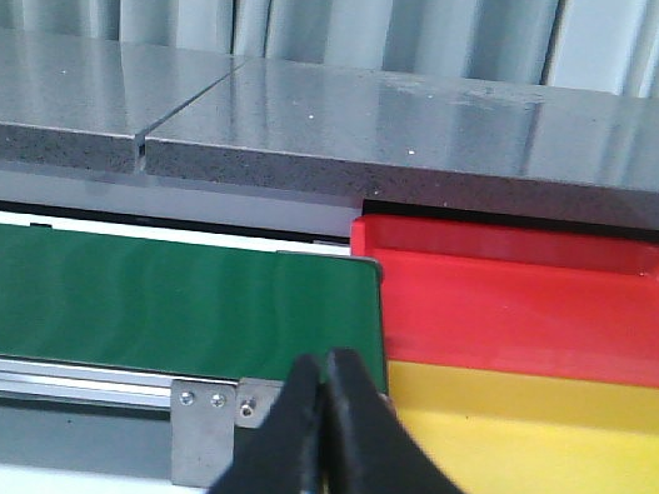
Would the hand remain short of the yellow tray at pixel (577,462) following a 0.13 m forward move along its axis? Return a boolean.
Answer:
true
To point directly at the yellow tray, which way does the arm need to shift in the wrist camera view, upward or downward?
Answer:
down
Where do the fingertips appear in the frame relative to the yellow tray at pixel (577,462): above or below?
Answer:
above
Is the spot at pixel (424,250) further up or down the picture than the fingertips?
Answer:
up
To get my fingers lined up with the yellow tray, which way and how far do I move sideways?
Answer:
right 0.149 m
